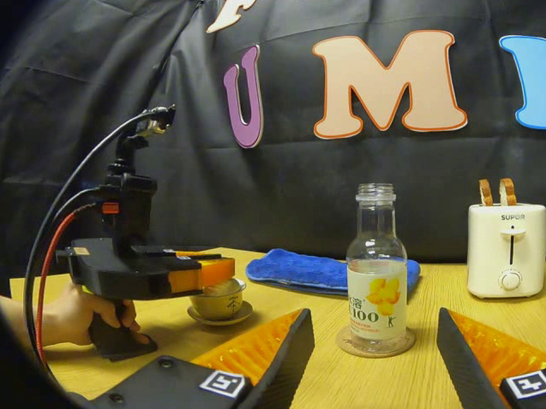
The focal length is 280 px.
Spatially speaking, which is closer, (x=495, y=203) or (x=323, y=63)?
(x=495, y=203)

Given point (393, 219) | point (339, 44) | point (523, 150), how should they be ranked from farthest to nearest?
1. point (339, 44)
2. point (523, 150)
3. point (393, 219)

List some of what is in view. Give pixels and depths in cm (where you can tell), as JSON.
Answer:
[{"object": "teacup", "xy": [217, 304], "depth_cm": 34.8}, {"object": "water bottle", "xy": [376, 271]}]

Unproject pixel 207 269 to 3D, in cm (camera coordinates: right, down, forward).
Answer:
(-8.8, 8.9, 33.1)

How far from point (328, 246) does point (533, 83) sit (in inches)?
29.19

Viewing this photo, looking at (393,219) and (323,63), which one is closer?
(393,219)

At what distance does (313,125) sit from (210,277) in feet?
1.734

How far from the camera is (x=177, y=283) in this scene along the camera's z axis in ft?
0.953

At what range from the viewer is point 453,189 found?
52.0 cm

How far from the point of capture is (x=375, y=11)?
1.880 ft

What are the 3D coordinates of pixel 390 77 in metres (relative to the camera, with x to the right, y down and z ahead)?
(0.263, -0.363, 0.564)

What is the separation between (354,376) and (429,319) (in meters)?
0.173

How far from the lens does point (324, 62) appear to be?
0.658 meters

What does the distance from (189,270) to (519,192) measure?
2.180ft

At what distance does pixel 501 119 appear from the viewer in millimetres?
429

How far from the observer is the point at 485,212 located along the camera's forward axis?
322 mm

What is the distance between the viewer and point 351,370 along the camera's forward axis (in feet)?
0.776

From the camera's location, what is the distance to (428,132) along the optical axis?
53.5cm
